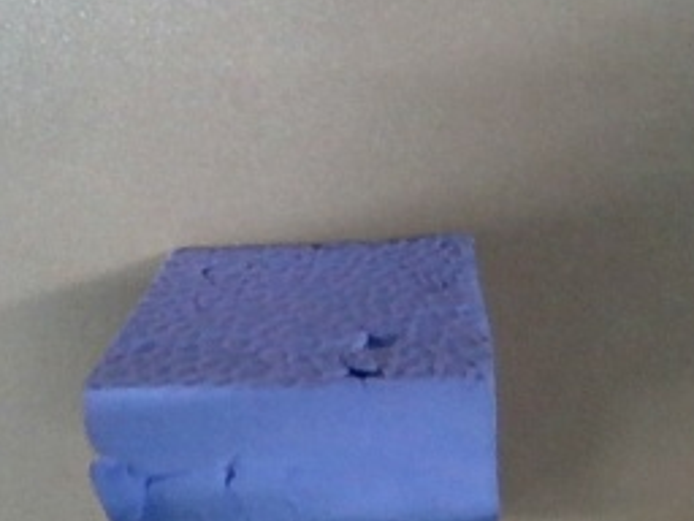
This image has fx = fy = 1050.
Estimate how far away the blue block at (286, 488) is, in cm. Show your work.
Physical size ≈ 5.8 cm
Edges: (98, 495), (494, 481)
Size in the image = √((494 - 98)² + (495 - 481)²) = 396 px
Distance = focal length · physical size / size in the image = 1050 · 5.8 / 396 = 15.4 cm
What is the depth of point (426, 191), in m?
0.20
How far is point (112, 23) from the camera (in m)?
0.20
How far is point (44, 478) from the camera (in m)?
0.22
